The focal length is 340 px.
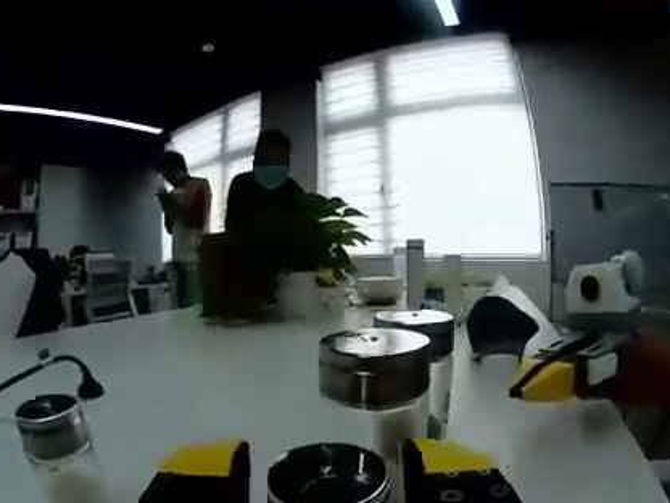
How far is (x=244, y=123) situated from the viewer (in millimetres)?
3339

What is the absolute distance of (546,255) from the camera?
1.95 metres

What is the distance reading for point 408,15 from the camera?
234.3cm

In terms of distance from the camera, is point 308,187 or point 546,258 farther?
point 308,187

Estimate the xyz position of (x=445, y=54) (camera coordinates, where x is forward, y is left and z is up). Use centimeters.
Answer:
(231.7, -88.2, 162.6)

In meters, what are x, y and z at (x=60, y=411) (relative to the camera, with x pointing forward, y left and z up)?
(0.120, 0.147, -0.079)

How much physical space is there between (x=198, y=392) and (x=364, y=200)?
2408 mm

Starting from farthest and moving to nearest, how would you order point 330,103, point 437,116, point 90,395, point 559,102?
point 330,103 > point 437,116 > point 559,102 > point 90,395

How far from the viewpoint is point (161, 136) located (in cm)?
399.3

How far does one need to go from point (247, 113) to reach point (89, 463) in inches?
143.77

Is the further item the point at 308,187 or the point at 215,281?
the point at 308,187

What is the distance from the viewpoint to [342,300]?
961 millimetres

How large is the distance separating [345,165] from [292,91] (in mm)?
976

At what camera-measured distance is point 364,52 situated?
8.572ft

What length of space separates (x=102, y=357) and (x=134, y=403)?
0.873ft

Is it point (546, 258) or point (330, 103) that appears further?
point (330, 103)

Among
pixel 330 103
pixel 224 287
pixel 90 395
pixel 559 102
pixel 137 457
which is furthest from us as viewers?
pixel 330 103

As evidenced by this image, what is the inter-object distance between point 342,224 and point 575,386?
0.78 metres

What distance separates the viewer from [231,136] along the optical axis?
3425 millimetres

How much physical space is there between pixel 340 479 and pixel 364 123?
2837 mm

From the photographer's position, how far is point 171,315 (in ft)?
3.35

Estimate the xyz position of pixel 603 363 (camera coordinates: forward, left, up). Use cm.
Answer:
(21.0, -23.1, -8.6)

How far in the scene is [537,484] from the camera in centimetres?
17.1
